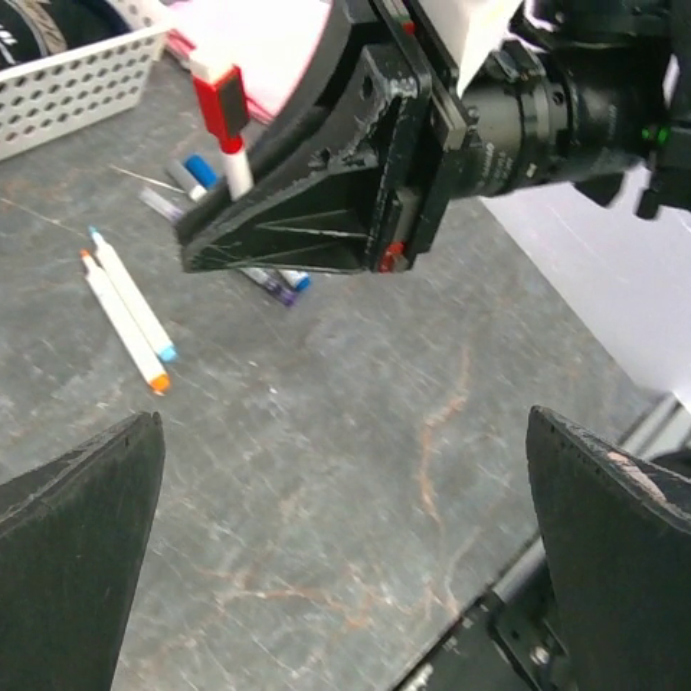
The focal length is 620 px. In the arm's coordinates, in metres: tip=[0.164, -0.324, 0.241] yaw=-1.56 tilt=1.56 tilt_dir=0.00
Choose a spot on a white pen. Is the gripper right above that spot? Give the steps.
White pen: at (120, 317)
Where the gripper would land: (132, 642)
Offset right in the picture ≈ -0.049 m
Offset up in the picture ≈ 0.186 m
Picture right, in the arm's axes = (cos(yaw), sin(yaw)) = (cos(-1.56), sin(-1.56)) = (0.011, -1.000)
Picture up, in the arm's axes = (-sin(yaw), cos(yaw)) = (1.000, 0.011)
Move = offset right × picture right + offset up × picture up = -0.049 × (0.011, -1.000) + 0.186 × (1.000, 0.011) = (0.185, 0.051) m
Target = tip + move = (0.164, -0.324) + (0.185, 0.051) = (0.349, -0.273) m
Distance to move = √(0.185² + 0.051²) = 0.192 m
Lined up (within 0.02 m)? 0.192 ≥ 0.02, so no
